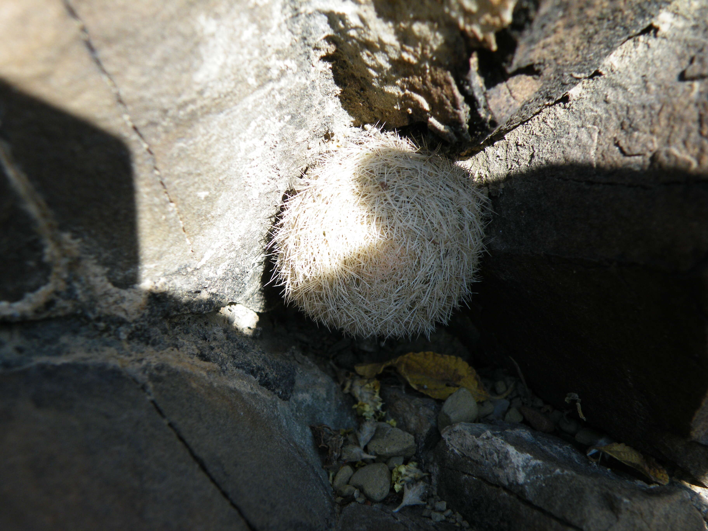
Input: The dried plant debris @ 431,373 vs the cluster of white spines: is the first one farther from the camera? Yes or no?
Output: Yes.
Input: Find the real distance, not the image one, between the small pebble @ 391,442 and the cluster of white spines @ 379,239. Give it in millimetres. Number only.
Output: 48
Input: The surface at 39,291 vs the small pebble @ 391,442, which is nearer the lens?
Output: surface at 39,291
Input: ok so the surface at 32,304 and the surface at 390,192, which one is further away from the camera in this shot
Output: surface at 390,192
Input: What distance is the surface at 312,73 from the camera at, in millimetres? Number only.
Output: 90
